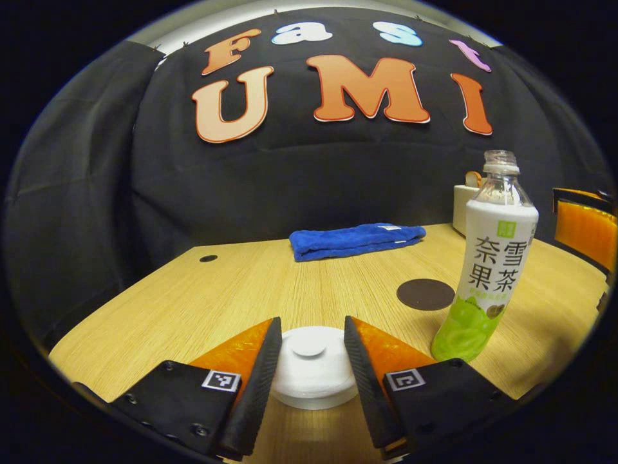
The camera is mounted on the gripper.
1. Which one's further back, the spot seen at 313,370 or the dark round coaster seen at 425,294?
dark round coaster
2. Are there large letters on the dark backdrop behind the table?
Yes, there are large letters on the dark backdrop.
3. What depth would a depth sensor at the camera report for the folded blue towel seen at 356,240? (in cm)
52.0
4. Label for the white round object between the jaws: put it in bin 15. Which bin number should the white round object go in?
Bin 15
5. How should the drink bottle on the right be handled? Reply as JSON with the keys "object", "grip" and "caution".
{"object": "drink bottle", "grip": "hold gently around the middle of the body", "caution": "keep it upright in case there is liquid inside"}
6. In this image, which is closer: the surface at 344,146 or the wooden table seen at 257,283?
wooden table seen at 257,283
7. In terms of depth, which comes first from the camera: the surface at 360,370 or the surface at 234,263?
surface at 360,370
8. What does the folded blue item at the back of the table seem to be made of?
It seems to be made of soft fabric.
